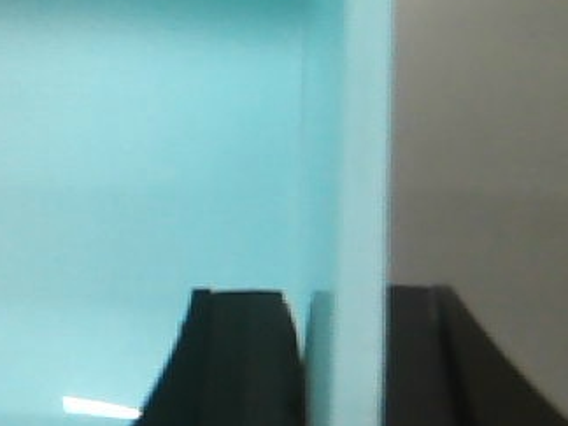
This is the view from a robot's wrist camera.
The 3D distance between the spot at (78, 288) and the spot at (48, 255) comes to 0.4 inches.
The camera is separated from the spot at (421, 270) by 53.8 inches.
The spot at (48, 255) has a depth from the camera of 8.8 inches.
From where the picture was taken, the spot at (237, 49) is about 8.4 inches away.
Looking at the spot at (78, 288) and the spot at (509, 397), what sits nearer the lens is the spot at (509, 397).
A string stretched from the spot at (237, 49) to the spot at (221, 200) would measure 1.5 inches.
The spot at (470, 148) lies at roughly 57.3 inches from the camera.
